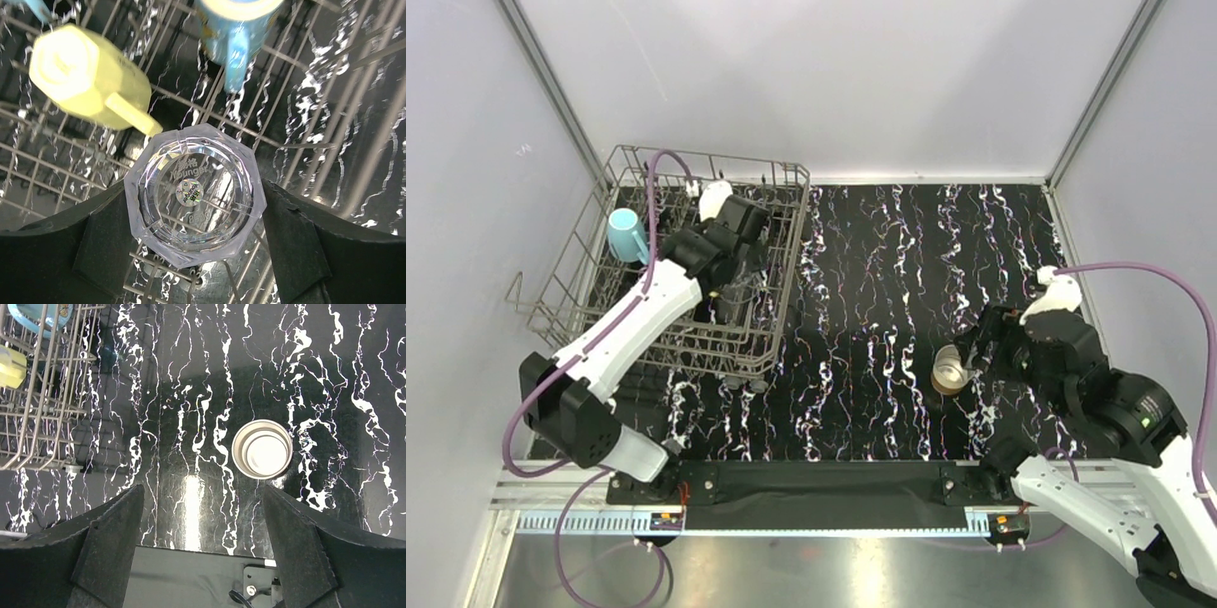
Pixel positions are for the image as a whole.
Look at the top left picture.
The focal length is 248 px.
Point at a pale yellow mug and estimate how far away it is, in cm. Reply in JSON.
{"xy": [85, 76], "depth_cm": 19.9}
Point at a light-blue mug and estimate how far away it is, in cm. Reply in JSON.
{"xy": [235, 29], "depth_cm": 21.4}
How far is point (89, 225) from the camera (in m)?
0.077
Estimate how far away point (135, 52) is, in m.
0.349
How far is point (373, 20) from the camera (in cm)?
36.2
